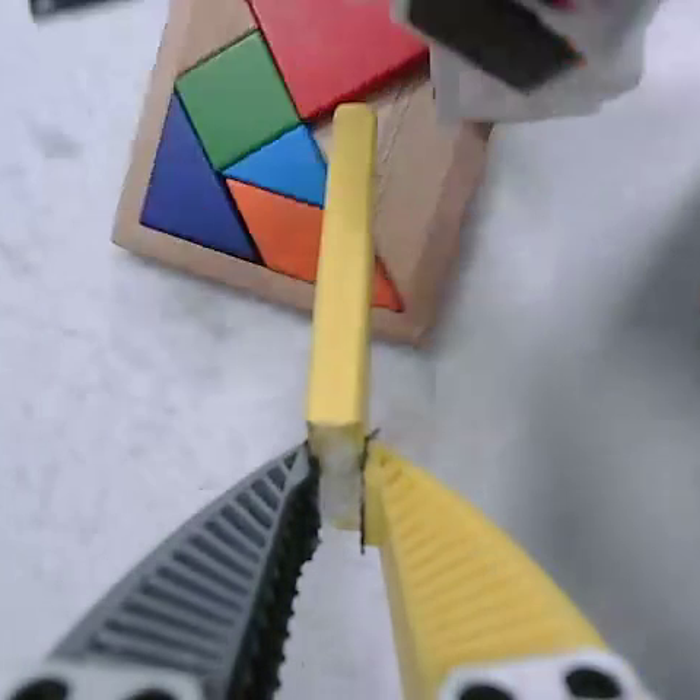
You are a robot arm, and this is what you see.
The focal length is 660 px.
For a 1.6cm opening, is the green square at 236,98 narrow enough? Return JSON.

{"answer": false}

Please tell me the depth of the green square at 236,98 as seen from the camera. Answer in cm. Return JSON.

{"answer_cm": 23.4}

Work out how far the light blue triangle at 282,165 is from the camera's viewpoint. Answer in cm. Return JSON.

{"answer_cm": 23.2}

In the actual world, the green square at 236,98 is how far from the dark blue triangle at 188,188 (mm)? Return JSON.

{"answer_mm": 36}

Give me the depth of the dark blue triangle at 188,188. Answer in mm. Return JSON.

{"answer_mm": 240}

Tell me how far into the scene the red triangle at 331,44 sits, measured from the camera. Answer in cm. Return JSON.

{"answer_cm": 22.1}

